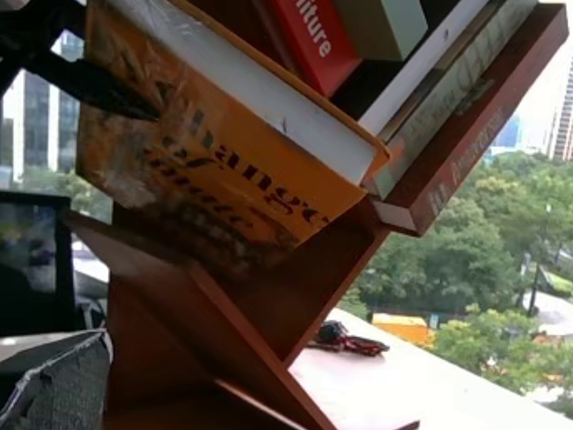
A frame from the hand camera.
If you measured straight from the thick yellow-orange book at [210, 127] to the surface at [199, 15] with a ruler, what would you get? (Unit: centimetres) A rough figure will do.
~6 centimetres.

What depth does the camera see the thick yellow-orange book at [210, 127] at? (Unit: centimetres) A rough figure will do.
~37 centimetres.

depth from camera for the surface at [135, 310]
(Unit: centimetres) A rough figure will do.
~55 centimetres.

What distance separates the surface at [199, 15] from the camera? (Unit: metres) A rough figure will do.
~0.33 metres.

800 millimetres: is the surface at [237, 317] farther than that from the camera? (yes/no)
No.

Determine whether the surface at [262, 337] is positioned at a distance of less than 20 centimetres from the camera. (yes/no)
No.

